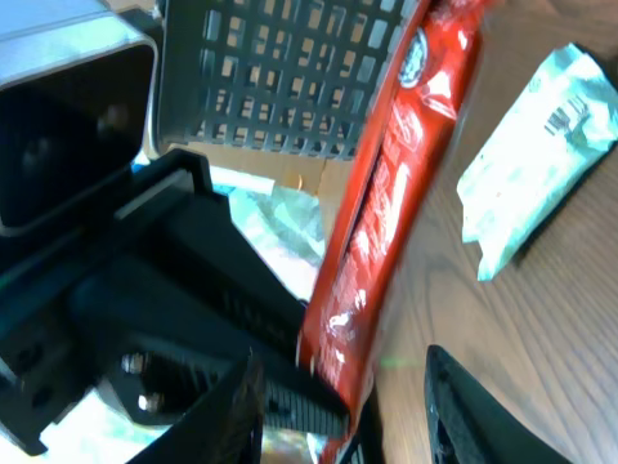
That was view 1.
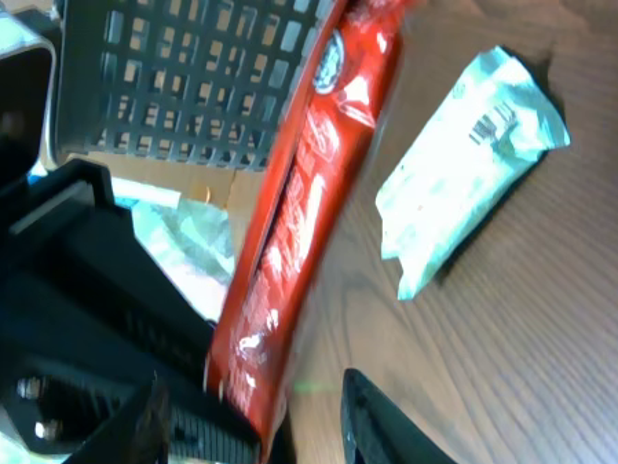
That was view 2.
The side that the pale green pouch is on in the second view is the right.
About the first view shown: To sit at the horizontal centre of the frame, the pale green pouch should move left.
